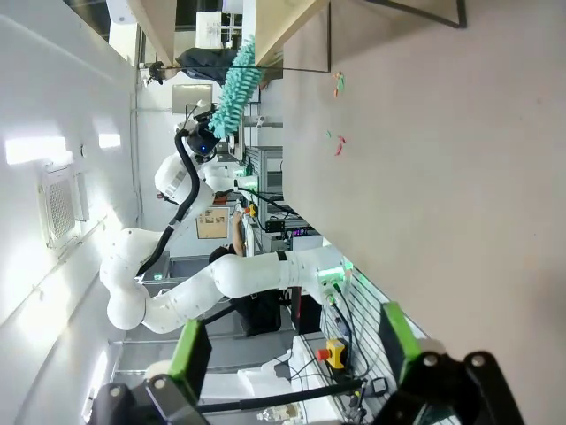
Query: Along the viewing direction, how far away is pixel (306,321)?
A: 16.1 ft B: 7.8 ft C: 33.1 ft D: 68.4 ft
Result: B
Query: Which sits closer to the camera, pixel (41,44) or pixel (205,229), in this frame?
A: pixel (41,44) B: pixel (205,229)
Result: A
Query: Pixel (299,185) nearer to the lens than pixel (88,232)?
A: Yes B: No
Result: A
Query: Of pixel (86,304) and pixel (478,143), which has the smaller depth?
A: pixel (86,304) B: pixel (478,143)
Result: B
Query: distance from pixel (205,229) to pixel (88,232)?
A: 2.3 ft B: 1.2 ft C: 4.4 ft
Result: C
Query: What distance is there between pixel (478,143) and pixel (41,44)?
A: 5.7 ft B: 11.0 ft C: 2.9 ft
Result: B
